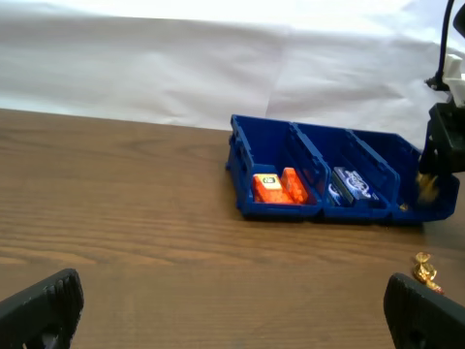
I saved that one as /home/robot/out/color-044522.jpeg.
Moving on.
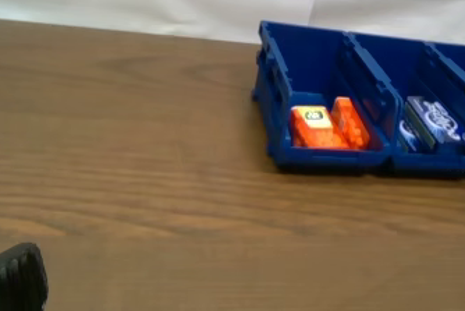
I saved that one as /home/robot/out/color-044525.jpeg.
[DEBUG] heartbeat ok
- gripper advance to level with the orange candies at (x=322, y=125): 30.3 cm
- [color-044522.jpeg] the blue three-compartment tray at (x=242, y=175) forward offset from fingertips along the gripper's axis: 29.0 cm
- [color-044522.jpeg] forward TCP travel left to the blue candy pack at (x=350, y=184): 31.9 cm
